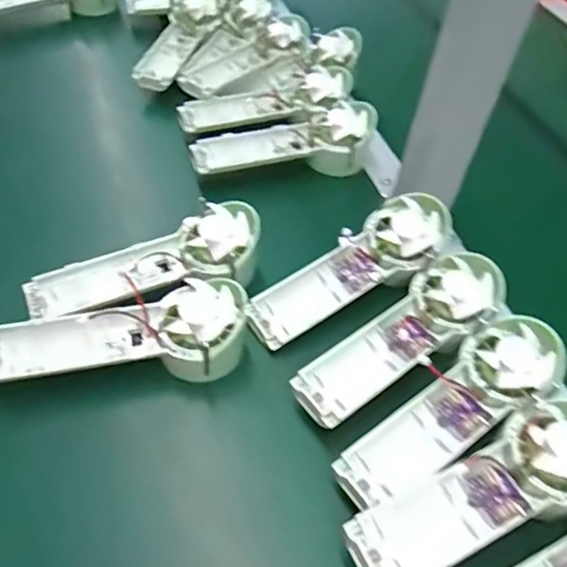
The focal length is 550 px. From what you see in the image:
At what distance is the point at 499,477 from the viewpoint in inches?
13.01

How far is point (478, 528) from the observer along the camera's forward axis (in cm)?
31.3

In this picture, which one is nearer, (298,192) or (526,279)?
(298,192)

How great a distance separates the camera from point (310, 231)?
1.878ft

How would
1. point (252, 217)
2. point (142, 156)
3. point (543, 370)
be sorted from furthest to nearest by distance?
point (142, 156)
point (252, 217)
point (543, 370)

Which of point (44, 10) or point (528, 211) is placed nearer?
point (44, 10)

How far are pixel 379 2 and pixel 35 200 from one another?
881mm

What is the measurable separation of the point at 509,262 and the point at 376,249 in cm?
65.0

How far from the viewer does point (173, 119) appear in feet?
2.013

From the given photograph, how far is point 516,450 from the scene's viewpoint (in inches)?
13.57

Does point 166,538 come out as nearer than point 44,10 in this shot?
Yes

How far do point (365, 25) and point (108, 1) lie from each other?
22.34 inches

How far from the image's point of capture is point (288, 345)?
1.341ft

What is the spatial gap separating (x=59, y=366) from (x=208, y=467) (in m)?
0.125

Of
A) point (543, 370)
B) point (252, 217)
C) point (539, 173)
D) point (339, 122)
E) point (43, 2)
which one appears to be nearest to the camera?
point (543, 370)

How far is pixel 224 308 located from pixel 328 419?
0.102m

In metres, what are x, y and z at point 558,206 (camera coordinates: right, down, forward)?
(0.472, -0.132, 0.951)

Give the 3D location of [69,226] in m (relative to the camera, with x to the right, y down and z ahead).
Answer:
(-0.236, -0.063, 0.613)

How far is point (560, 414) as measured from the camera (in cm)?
35.1

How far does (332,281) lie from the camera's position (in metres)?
0.440

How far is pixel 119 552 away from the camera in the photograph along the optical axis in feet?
1.251

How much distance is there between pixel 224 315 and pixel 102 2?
0.536 m

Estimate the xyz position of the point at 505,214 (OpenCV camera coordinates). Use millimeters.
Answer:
(400, -124, 1000)
